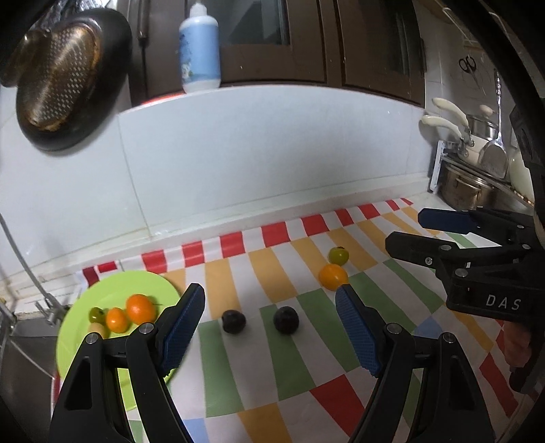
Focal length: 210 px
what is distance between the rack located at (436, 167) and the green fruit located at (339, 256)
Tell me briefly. Somewhere around 46.6 centimetres.
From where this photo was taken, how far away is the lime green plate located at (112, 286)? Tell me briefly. Looks like 24.9 centimetres.
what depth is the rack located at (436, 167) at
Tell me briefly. Looks like 44.0 centimetres.
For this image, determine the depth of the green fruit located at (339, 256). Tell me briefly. 28.0 centimetres or so.
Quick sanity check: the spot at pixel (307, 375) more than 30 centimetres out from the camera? nope
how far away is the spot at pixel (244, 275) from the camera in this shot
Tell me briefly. Maybe 28.9 centimetres.
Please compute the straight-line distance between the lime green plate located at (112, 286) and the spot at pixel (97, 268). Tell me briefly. Just about 6.7 centimetres.
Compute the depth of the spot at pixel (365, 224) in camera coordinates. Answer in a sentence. It's about 37.6 centimetres away.
